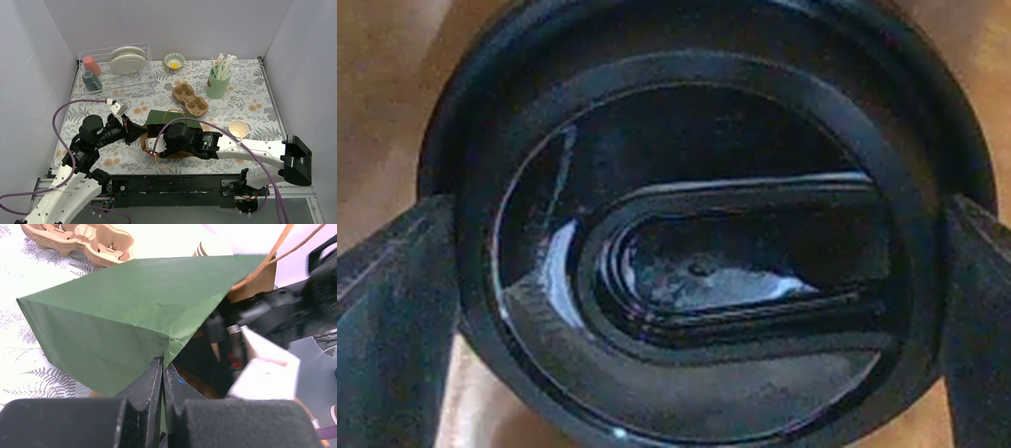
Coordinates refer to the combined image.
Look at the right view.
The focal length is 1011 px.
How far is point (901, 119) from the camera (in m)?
0.135
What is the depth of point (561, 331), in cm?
14.1
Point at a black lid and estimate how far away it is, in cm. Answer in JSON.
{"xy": [732, 16], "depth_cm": 13.3}
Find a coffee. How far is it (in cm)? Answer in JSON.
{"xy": [694, 236], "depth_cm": 13.8}
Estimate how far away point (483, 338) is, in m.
0.141
